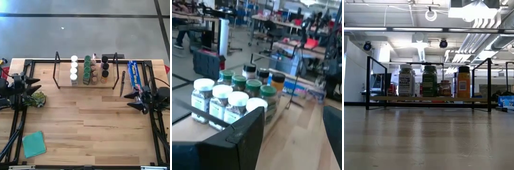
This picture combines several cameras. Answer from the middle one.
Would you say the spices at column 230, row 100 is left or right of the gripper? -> left
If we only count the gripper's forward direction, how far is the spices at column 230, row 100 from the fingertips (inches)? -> about 7.8 inches
